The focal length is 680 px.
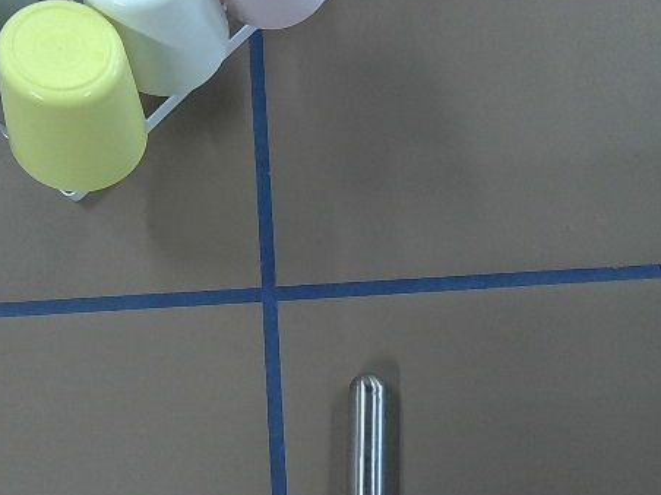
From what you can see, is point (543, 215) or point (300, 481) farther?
point (543, 215)

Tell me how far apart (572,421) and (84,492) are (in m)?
0.32

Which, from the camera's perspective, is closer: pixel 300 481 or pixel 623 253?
pixel 300 481

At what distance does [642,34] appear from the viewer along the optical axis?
496 mm

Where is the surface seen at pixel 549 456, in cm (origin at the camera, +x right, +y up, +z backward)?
(14.3, -13.7, -44.1)

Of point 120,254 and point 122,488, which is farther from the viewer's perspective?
point 120,254

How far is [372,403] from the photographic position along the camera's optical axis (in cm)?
42.8

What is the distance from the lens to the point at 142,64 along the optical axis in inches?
14.42

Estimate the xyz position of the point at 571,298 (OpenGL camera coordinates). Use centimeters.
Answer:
(16.2, -3.5, -46.0)

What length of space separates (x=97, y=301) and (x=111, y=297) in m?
0.01

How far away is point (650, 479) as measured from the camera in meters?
0.44

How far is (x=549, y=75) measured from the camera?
48.9 cm

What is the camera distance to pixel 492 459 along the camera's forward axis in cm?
44.0

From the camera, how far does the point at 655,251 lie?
1.533ft

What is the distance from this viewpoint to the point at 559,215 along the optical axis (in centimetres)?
47.0

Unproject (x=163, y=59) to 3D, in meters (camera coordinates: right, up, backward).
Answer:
(-0.089, 0.100, -0.365)

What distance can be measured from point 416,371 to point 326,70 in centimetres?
21.8

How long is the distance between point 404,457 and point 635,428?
0.502ft

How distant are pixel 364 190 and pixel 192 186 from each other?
0.12 metres

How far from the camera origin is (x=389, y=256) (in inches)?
18.23

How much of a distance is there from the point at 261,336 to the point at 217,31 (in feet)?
0.63
